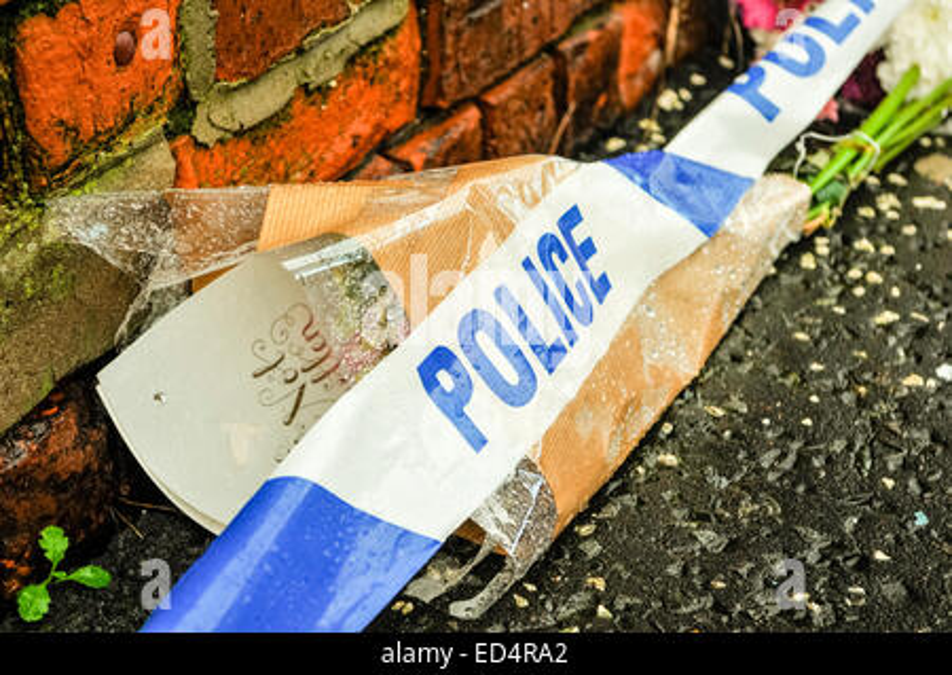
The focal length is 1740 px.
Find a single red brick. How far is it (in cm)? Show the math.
Position in the image: (318, 123)
Endpoints: (185, 187), (417, 73)
Span in pixels = sqrt((417 - 185)**2 + (187 - 73)**2) = 258 px
Real span ~ 14.3 cm
Distance = focal length * real span / span in pixels = 1740 * 14.3 / 258 = 96.4 cm
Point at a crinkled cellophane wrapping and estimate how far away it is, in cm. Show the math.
Position in the image: (455, 252)
Endpoints: (56, 208), (697, 367)
Span in pixels = sqrt((697 - 56)**2 + (367 - 208)**2) = 660 px
Real span ~ 33.7 cm
Distance = focal length * real span / span in pixels = 1740 * 33.7 / 660 = 88.8 cm
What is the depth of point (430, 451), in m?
0.843
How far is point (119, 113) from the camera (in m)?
0.828
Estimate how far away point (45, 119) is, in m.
0.793
